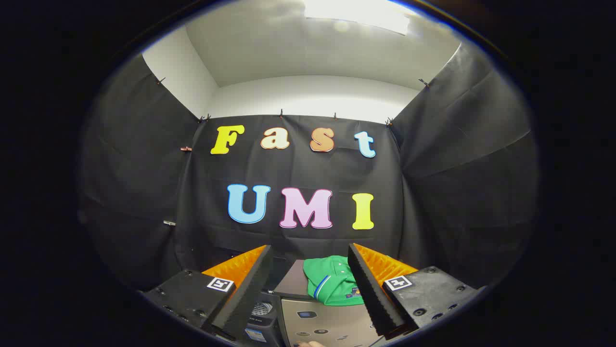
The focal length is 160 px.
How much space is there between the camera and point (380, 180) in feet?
3.614

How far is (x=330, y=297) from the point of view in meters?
0.251

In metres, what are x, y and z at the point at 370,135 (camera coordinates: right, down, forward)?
(0.509, -0.446, 1.250)

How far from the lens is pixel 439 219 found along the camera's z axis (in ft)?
2.207

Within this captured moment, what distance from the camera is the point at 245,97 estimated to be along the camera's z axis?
169.9 centimetres

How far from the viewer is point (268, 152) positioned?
1.161m

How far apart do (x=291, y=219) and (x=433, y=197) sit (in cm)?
93.0

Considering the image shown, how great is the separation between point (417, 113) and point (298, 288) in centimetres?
132.3

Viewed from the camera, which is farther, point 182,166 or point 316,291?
point 182,166

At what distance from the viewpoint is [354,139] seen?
123.2 cm

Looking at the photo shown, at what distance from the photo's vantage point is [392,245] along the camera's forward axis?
3.021 ft

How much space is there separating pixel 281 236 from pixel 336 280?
718 millimetres

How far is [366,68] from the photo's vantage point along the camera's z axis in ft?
5.330

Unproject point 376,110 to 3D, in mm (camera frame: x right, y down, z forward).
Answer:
(744, -925, 1542)

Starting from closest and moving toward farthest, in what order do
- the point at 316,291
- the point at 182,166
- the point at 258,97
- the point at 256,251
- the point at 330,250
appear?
the point at 256,251, the point at 316,291, the point at 330,250, the point at 182,166, the point at 258,97

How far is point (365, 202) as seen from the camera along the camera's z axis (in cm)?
105.7

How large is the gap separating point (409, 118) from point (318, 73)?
5.434ft

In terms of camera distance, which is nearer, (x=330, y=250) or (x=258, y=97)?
(x=330, y=250)

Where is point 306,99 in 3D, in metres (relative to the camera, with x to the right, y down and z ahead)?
(-0.065, -1.074, 1.599)

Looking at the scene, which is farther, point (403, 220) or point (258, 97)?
point (258, 97)

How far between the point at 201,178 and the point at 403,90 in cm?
292.2

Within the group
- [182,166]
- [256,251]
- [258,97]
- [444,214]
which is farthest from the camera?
[258,97]

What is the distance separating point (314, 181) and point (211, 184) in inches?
30.99
